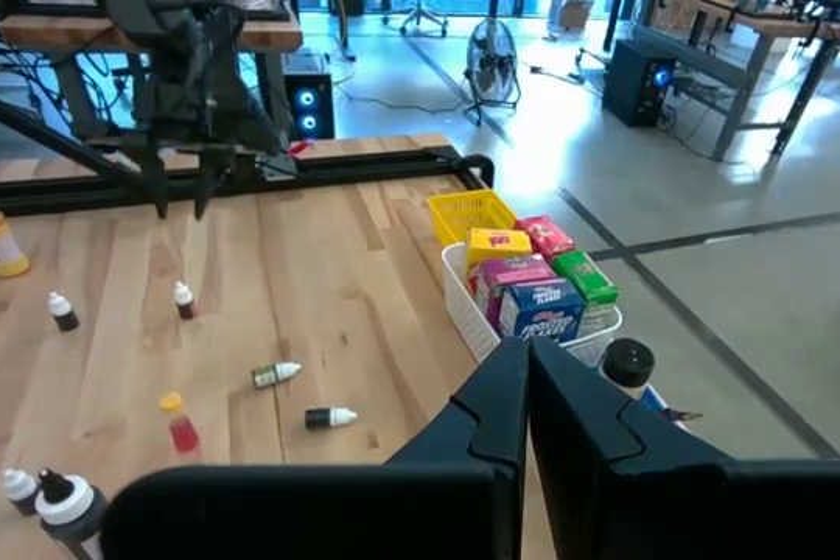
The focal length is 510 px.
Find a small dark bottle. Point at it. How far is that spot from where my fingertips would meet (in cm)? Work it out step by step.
Where the fingertips would meet: at (538, 363), depth ~ 10.9 cm
Small dark bottle: at (61, 310), depth ~ 54.0 cm
Forward = object depth - fingertip depth = 54.0 - 10.9 = 43.1 cm
Right of the fingertips ~ -47.1 cm
Down from the fingertips ~ 1.8 cm
Distance = sqrt(forward**2 + right**2 + down**2) = sqrt(43.1**2 + (-47.1)**2 + 1.8**2) = 63.9 cm
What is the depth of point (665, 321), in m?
1.974
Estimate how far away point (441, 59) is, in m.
4.277
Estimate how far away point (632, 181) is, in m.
2.874
